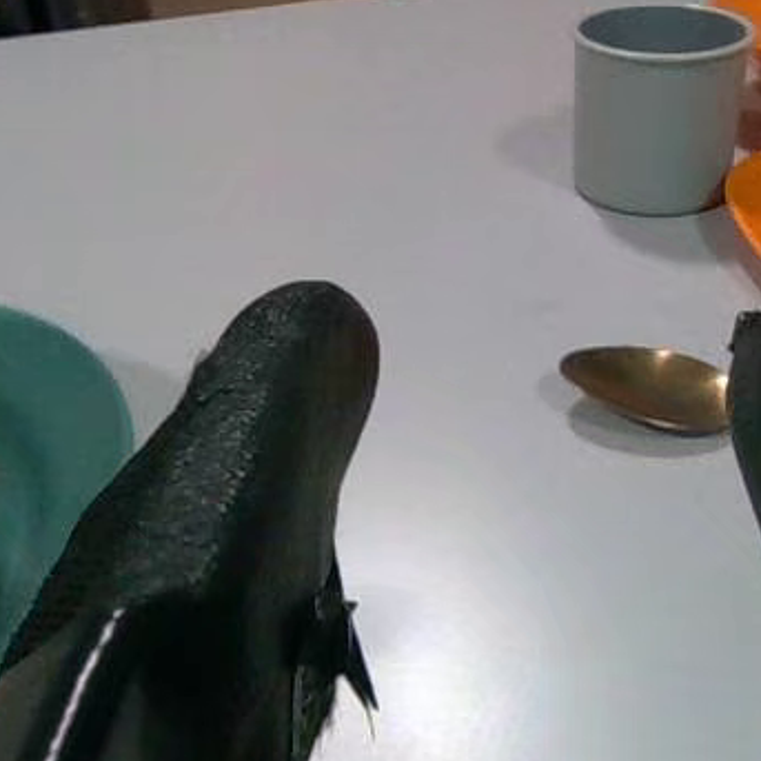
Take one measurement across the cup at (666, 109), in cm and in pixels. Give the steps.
True size ≈ 7.3 cm
Opposite edges: (575, 109), (739, 109)
Size in the image = 739 − 575 = 164 px
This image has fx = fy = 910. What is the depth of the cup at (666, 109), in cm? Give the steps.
Distance from the camera = focal length × true size / size in the image = 910 × 7.3 / 164 = 40.5 cm
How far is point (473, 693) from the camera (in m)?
0.23
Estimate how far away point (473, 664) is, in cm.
23.3
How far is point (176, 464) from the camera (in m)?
0.07
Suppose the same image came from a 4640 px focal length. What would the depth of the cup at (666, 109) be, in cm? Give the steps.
Distance from the camera = focal length × true size / size in the image = 4640 × 7.3 / 164 = 206.5 cm
